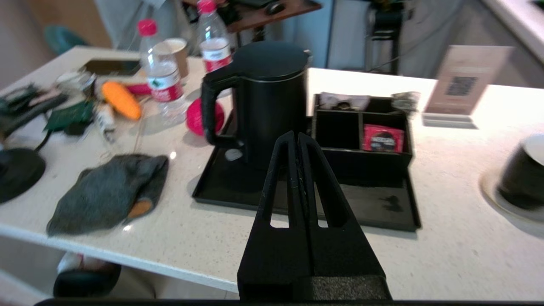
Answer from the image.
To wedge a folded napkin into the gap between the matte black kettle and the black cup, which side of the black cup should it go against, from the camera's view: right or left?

Left.

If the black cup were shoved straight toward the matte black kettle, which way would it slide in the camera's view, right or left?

Left.

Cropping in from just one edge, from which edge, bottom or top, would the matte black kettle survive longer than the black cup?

Bottom.

